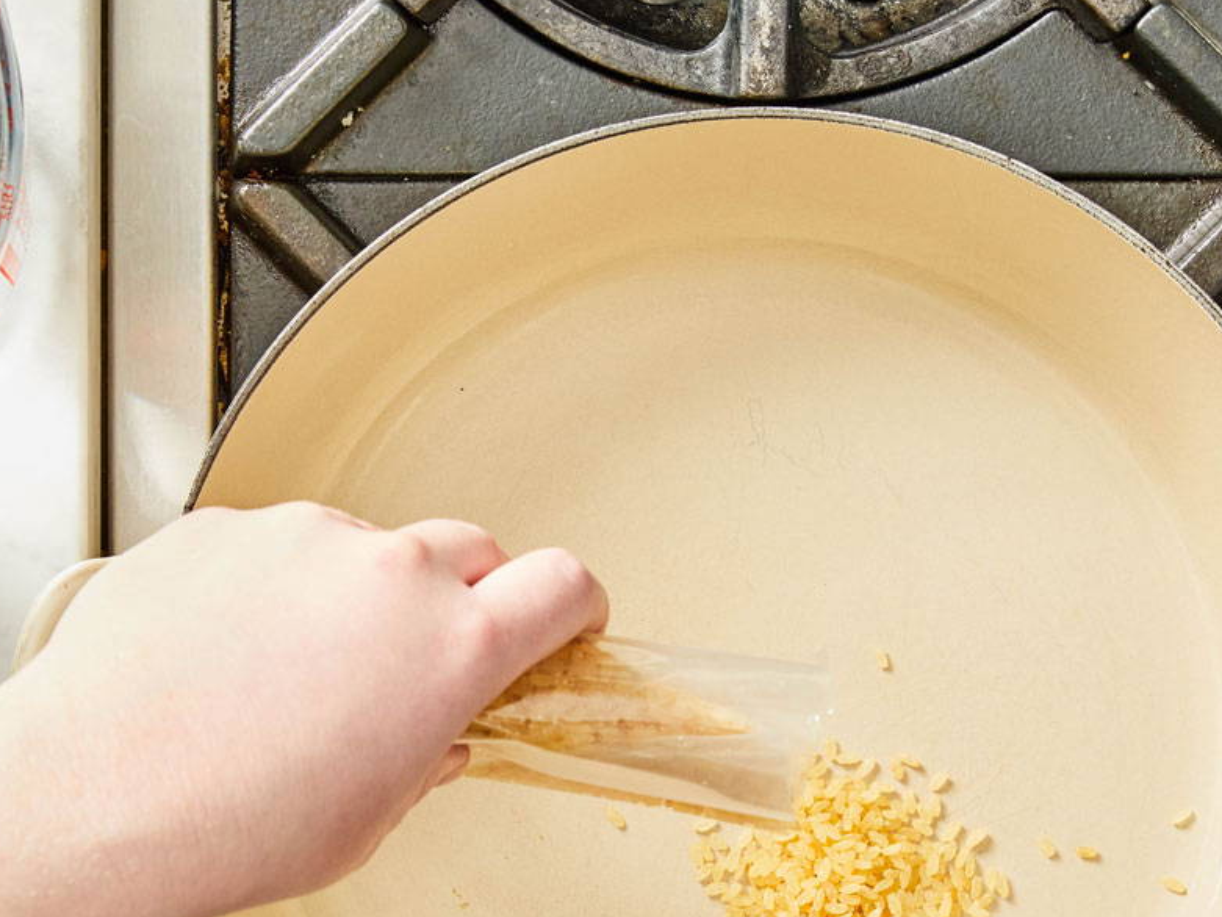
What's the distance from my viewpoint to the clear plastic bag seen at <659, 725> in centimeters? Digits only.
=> 48.7
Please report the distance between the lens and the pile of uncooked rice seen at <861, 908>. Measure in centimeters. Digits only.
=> 53.2
